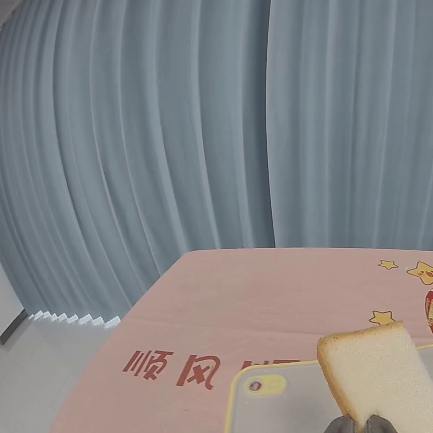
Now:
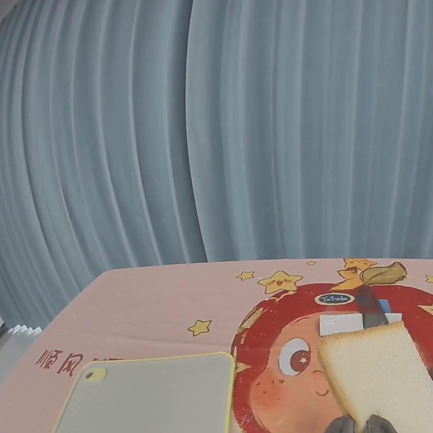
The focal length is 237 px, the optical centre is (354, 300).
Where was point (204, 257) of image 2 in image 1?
[273, 242]
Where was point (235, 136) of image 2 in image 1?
[318, 118]
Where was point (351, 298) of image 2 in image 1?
out of view
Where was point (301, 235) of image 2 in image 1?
[377, 225]
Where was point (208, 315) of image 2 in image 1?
[382, 306]
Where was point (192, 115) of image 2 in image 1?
[273, 91]
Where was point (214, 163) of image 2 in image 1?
[291, 144]
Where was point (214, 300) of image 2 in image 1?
[374, 289]
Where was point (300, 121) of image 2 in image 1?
[387, 110]
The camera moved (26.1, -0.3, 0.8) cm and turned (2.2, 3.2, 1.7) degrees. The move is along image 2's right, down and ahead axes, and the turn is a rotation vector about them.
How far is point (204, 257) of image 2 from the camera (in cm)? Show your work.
Same point in image 1: (273, 242)
Lens distortion: too large to triangulate
Estimated depth ≈ 97.6 cm
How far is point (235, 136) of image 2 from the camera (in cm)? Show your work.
Same point in image 1: (318, 118)
Lens distortion: too large to triangulate
Estimated depth ≈ 72.9 cm
